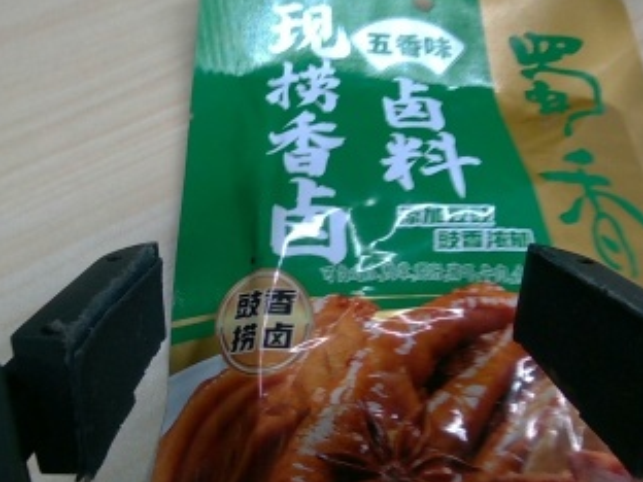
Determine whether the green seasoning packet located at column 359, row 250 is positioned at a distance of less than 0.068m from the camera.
No
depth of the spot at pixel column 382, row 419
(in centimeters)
11.0cm
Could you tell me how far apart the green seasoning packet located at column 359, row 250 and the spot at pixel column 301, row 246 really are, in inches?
0.7in
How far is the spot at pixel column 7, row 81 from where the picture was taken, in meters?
0.152m
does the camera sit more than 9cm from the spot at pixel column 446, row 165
Yes
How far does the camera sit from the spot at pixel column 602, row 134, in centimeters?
16.0cm
